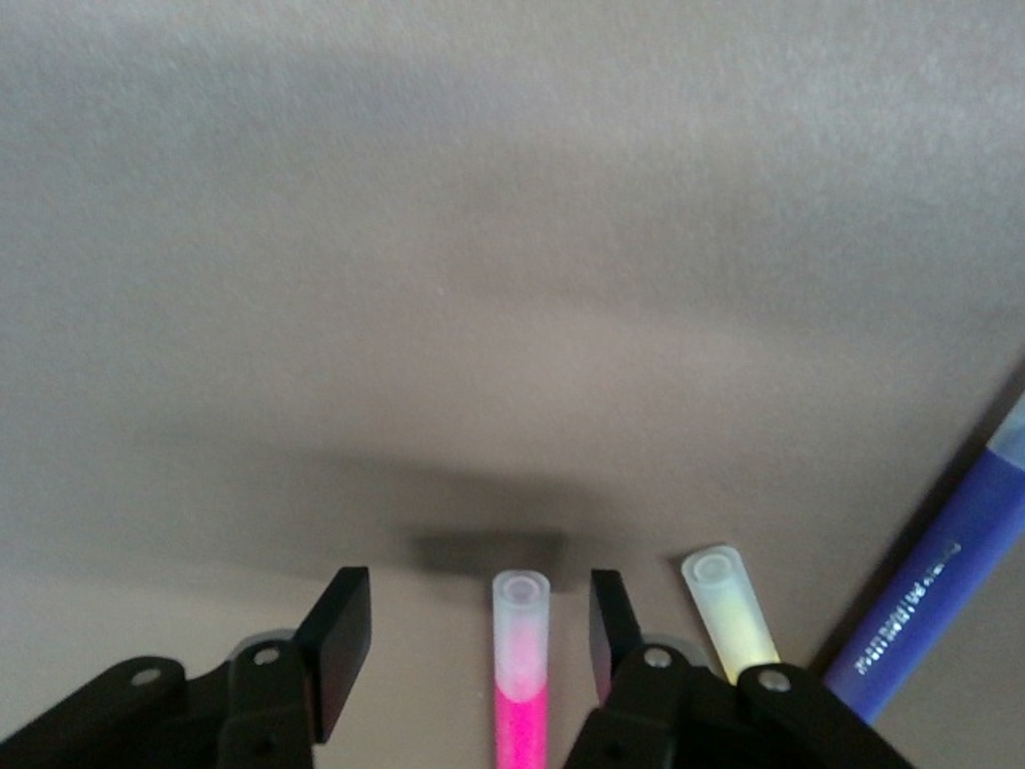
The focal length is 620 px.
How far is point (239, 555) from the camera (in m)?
0.18
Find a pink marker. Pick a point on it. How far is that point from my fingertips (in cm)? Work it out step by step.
Where the fingertips would meet: pixel (478, 626), depth ~ 16.4 cm
Pink marker: pixel (518, 673), depth ~ 17.8 cm
Forward = object depth - fingertip depth = 17.8 - 16.4 = 1.4 cm
Right of the fingertips ~ 1.1 cm
Down from the fingertips ~ 1.9 cm
Total distance = sqrt(forward**2 + right**2 + down**2) = sqrt(1.4**2 + 1.1**2 + 1.9**2) = 2.6 cm
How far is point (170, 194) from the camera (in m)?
0.14
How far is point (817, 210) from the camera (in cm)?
13.0
